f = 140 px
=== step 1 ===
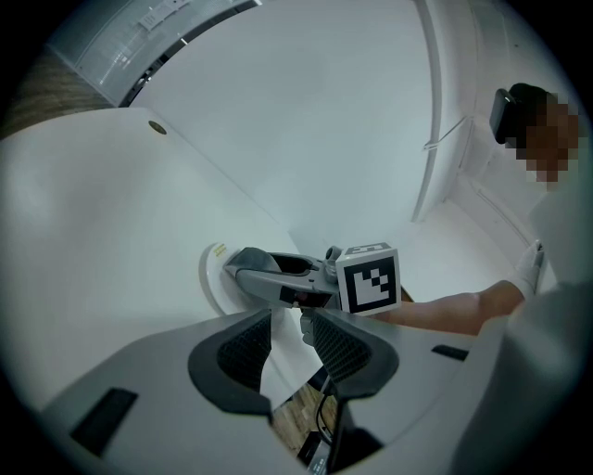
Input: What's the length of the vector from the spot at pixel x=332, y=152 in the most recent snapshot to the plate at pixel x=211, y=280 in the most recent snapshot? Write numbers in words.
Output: Sixty-four centimetres.
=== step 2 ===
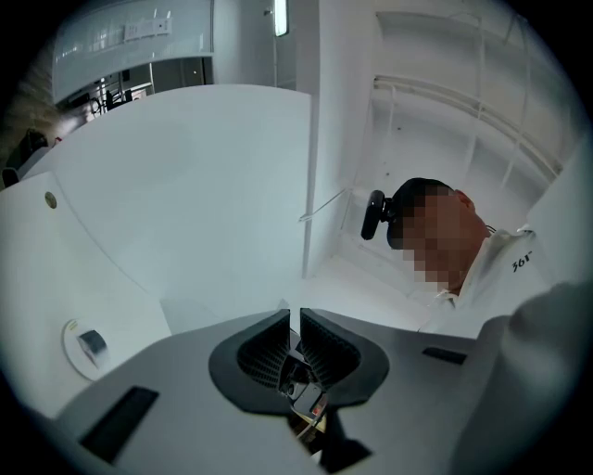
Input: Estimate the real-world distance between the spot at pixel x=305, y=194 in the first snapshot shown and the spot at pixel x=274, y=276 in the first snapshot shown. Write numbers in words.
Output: Fifty-seven centimetres.
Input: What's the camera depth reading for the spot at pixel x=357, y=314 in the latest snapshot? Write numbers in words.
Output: One hundred eighty-two centimetres.
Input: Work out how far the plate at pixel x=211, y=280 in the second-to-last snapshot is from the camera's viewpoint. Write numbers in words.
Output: Sixteen centimetres.
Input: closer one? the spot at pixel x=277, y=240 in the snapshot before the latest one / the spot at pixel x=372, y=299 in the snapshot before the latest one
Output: The spot at pixel x=372, y=299 in the snapshot before the latest one.
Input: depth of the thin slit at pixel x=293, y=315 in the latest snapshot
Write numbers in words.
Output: One hundred eighty-three centimetres.
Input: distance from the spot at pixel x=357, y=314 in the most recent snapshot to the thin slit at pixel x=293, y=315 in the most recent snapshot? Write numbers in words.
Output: Ninety-three centimetres.
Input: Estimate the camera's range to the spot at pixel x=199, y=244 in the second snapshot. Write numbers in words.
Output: Sixty-five centimetres.
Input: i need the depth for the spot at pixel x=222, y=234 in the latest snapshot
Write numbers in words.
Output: Seventy-five centimetres.
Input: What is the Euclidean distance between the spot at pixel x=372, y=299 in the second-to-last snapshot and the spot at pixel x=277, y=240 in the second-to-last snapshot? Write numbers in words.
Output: Forty-four centimetres.
